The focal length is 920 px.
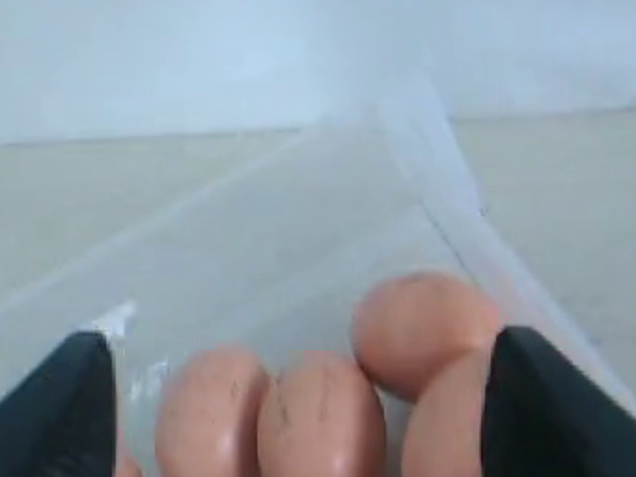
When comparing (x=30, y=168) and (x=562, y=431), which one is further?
(x=30, y=168)

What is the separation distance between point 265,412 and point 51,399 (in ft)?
0.682

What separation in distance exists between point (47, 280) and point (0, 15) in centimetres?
37.1

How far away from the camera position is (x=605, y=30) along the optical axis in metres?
0.410

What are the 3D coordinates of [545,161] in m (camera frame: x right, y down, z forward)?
(0.103, -0.035, 0.418)

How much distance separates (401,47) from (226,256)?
0.158 meters

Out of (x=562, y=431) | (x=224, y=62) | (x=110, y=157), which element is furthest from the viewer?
(x=110, y=157)

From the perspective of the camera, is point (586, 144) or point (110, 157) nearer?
point (586, 144)

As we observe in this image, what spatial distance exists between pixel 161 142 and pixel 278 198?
28.6 centimetres

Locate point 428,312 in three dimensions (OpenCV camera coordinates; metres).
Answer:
(0.035, 0.023, 0.293)

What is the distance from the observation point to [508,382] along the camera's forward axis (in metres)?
0.107

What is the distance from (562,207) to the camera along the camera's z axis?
15.16 inches

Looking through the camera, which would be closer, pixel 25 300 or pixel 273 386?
pixel 273 386

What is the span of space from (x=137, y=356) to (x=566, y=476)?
13.67 inches

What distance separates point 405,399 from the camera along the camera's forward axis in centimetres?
29.4

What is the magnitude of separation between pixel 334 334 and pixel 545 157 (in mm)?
128

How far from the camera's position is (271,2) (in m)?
0.516

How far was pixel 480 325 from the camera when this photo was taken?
0.285 meters

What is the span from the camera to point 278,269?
0.420 metres

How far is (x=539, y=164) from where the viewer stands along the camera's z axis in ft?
1.375

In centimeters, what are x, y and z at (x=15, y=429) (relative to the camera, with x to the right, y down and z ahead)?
(-2.9, 1.8, 8.9)

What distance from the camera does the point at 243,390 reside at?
1.042 feet

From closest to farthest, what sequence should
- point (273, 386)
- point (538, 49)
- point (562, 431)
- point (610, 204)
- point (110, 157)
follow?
point (562, 431), point (273, 386), point (610, 204), point (538, 49), point (110, 157)
